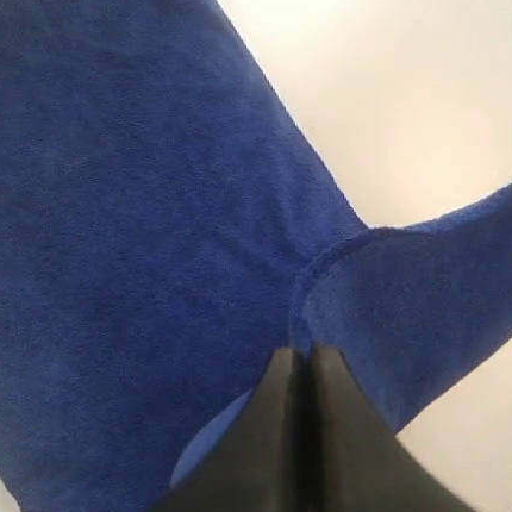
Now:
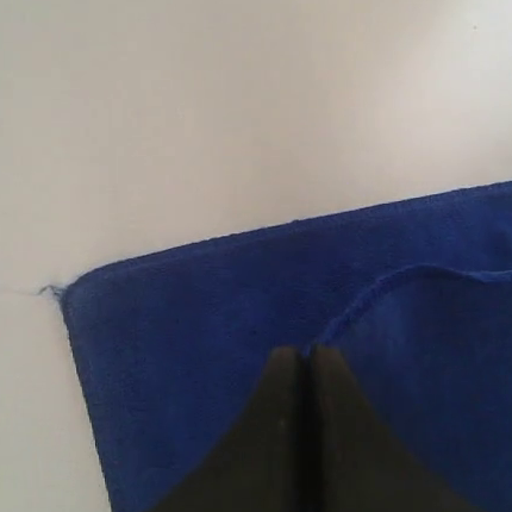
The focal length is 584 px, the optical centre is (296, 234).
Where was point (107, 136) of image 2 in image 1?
out of view
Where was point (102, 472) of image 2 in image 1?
out of view
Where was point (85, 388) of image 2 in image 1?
out of view
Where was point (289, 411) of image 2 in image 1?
on the gripper
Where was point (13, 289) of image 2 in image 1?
out of view
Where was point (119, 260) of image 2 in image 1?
out of view
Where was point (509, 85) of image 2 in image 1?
out of view
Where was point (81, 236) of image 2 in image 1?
out of view
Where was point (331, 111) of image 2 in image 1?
out of view
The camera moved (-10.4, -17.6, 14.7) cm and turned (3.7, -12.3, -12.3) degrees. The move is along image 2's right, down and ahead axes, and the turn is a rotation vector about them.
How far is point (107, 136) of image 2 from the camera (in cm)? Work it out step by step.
In image 1: out of view, so can't triangulate
Depth ≈ 30.5 cm
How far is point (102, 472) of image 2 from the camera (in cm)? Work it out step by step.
In image 1: out of view, so can't triangulate
Depth ≈ 23.4 cm
